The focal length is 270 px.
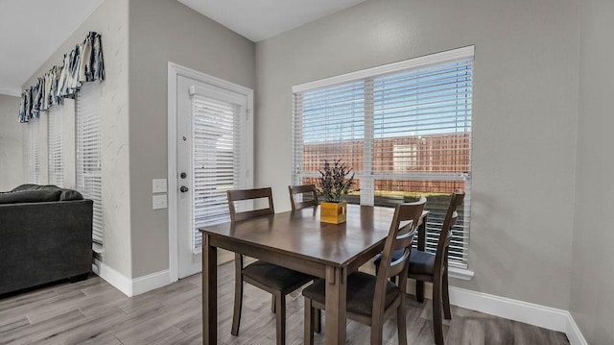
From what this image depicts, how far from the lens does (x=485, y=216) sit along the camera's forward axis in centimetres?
210

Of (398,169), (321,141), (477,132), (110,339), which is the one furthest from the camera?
(321,141)

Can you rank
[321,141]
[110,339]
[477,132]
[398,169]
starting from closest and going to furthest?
[110,339] < [477,132] < [398,169] < [321,141]

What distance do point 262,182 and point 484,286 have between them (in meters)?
2.52

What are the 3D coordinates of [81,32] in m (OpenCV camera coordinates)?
(-2.63, -1.63, 3.12)

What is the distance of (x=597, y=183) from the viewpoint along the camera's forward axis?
57.5 inches

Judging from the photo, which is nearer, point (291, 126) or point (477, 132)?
point (477, 132)

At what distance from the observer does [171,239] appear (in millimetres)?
2637

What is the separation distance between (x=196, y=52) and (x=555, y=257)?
11.7 ft

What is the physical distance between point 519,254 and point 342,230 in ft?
4.76

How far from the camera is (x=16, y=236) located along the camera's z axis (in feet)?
7.64

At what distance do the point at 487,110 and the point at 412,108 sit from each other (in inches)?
23.2

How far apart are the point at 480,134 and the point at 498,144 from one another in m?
0.15

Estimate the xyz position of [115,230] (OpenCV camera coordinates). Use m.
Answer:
(-1.83, 0.55, 2.56)

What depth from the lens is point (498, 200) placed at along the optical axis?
205cm

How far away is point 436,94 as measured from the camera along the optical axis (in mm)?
2334

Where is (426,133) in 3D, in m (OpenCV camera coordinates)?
(1.06, -0.35, 2.39)

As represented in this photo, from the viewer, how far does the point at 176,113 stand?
266cm

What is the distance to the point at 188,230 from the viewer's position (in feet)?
9.20

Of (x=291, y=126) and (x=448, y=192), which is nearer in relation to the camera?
(x=448, y=192)

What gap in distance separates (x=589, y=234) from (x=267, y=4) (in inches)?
123

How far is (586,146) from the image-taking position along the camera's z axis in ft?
5.31

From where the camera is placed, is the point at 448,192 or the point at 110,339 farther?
the point at 448,192
